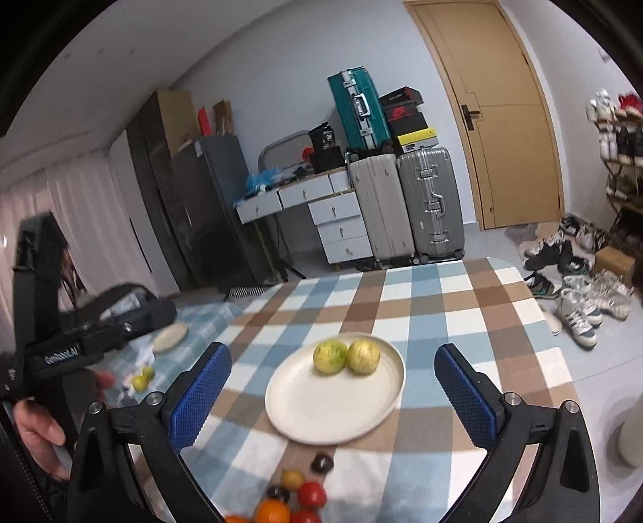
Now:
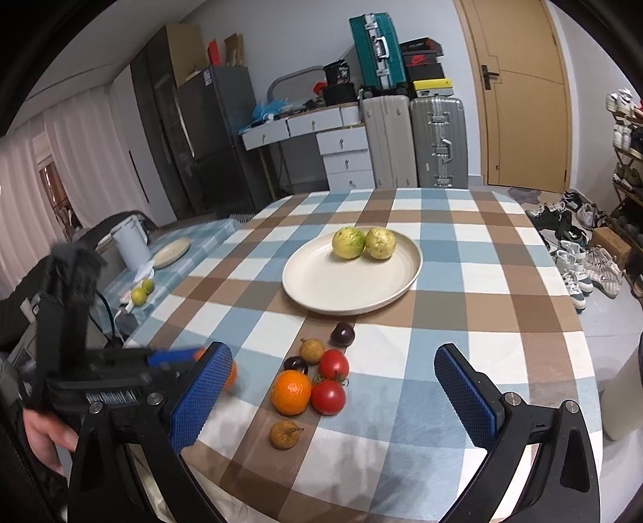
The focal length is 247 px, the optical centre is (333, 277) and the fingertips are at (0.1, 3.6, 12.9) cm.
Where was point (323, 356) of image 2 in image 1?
[302, 487]
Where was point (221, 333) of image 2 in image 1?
[213, 447]
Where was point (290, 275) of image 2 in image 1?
[272, 397]
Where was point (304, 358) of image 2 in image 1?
[285, 487]
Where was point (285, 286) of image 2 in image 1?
[268, 410]
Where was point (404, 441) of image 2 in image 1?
out of view
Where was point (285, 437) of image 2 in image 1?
out of view
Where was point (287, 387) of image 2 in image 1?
[267, 517]
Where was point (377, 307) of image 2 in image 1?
[357, 436]
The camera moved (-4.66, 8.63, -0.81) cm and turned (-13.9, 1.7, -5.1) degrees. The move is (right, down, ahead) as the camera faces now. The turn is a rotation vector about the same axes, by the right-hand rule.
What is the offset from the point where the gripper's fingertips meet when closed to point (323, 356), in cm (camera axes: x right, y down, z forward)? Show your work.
Same point in image 1: (302, 487)
Lens distortion: too large to triangulate
Estimated depth ≈ 24.1 cm
Right of the camera ≈ -1.0 cm
Down from the camera ≈ 7.9 cm
From the fingertips = (right, down, depth) - fingertips = (-1.0, 7.9, 24.1) - (0.1, 3.6, 12.9) = (-1.1, 4.3, 11.2) cm
Is that point where the fingertips would close? no
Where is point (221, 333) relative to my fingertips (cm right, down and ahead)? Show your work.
Same point in image 1: (213, 447)
Lens distortion: too large to triangulate
Estimated depth ≈ 33.0 cm
Right of the camera ≈ -16.5 cm
Down from the camera ≈ 8.1 cm
From the fingertips = (right, down, depth) - fingertips = (-16.5, 8.1, 33.0) - (0.1, 3.6, 12.9) = (-16.6, 4.5, 20.1) cm
Is that point where the fingertips would close? no
